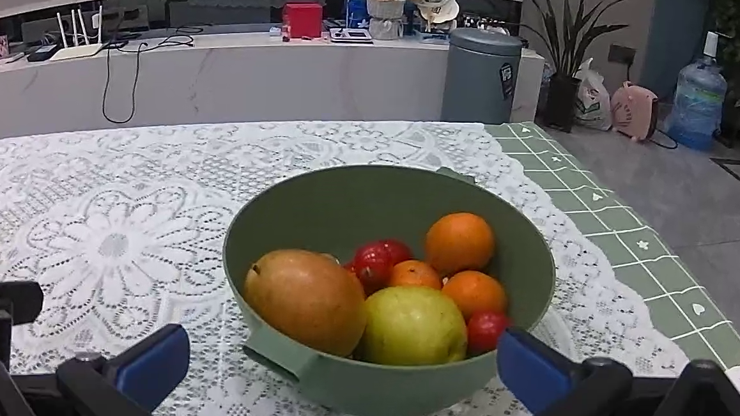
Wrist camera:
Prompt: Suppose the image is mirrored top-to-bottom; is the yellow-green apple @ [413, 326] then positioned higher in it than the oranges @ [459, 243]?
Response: yes

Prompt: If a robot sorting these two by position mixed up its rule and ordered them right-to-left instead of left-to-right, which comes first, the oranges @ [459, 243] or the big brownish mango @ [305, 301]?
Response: the oranges

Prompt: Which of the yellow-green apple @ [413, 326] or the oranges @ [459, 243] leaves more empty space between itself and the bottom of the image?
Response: the oranges

